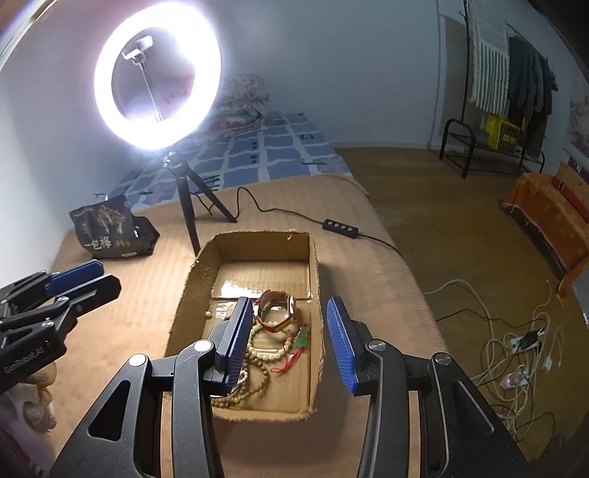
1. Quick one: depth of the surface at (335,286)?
13.6 in.
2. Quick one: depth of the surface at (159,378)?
2.4 in.
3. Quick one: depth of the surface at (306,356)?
10.4 in.
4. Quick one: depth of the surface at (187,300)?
11.2 in.
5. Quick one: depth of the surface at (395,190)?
45.5 in.
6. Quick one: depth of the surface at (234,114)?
38.2 in.
